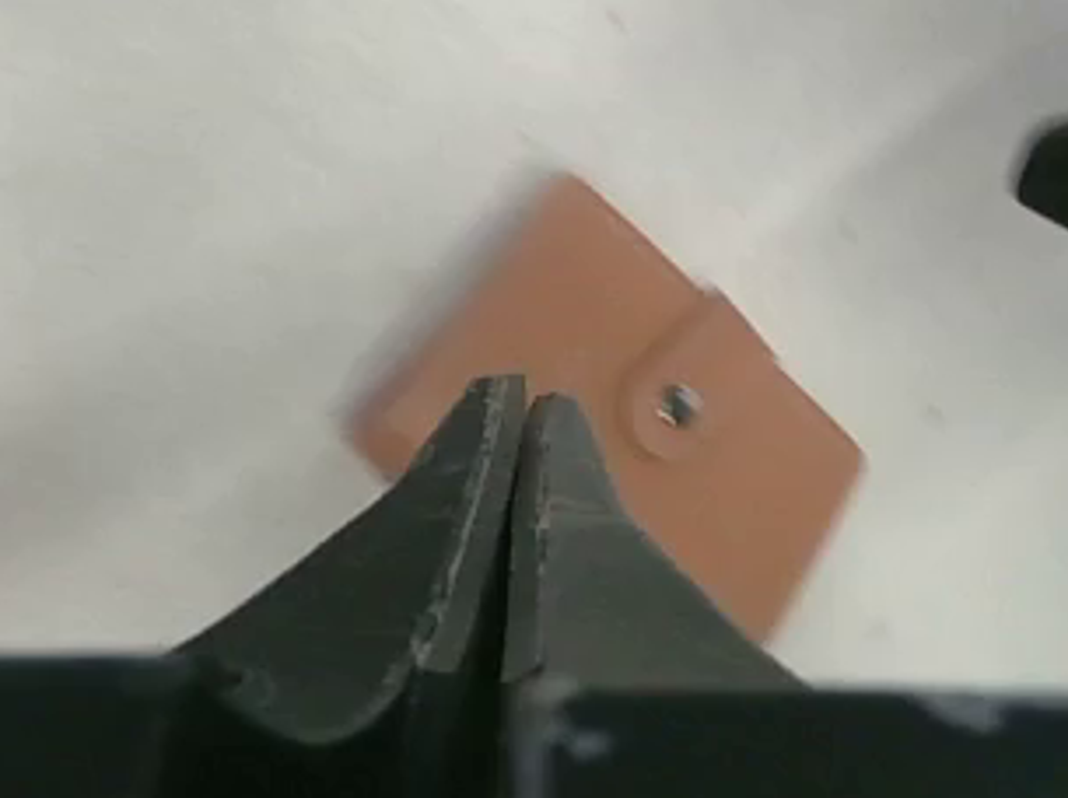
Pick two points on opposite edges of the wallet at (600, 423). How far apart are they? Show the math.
Actual span ≈ 9.9 cm
Opposite edges: (458, 308), (798, 584)
Span in the image = √((798 - 458)² + (584 - 308)²) = 438 px
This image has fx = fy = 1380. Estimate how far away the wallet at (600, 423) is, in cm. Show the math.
Distance from the camera = focal length × actual span / span in the image = 1380 × 9.9 / 438 = 31.2 cm
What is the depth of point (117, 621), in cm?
26.5
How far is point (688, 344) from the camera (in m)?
0.30
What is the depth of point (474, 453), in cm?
12.0
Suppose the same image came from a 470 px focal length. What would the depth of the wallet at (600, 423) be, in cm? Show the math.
Distance from the camera = focal length × actual span / span in the image = 470 × 9.9 / 438 = 10.6 cm
